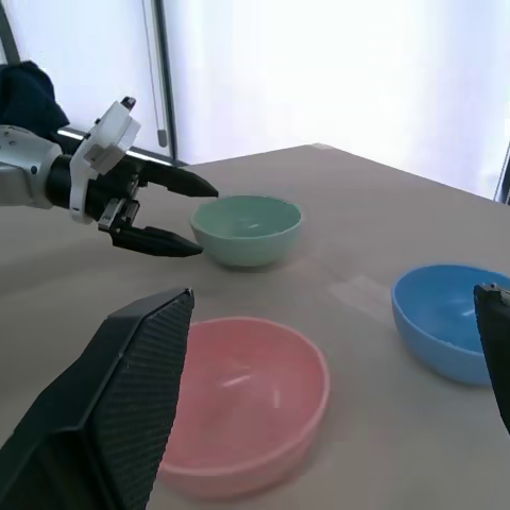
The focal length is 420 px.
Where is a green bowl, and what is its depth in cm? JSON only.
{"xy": [226, 220], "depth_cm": 52.4}
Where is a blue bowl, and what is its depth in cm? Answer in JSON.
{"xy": [434, 342], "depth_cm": 31.1}
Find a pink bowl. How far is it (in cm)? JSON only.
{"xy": [254, 385], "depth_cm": 32.1}
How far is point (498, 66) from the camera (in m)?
0.86
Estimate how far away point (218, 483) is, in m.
0.24
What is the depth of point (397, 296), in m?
0.36
